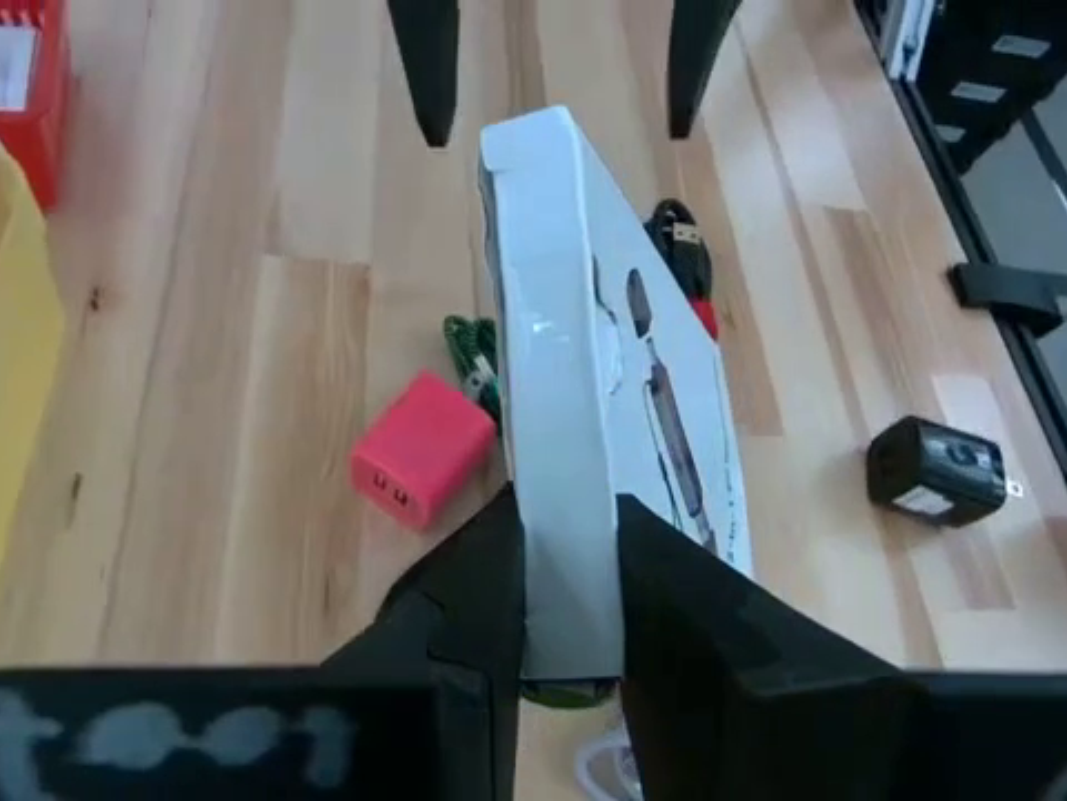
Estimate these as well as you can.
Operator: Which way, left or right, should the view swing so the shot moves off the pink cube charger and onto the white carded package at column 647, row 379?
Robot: Right
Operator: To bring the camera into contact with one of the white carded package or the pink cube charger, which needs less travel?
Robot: The white carded package
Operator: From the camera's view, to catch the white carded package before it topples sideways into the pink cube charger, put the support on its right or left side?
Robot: Left
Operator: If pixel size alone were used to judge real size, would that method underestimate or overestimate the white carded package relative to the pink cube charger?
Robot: Overestimate
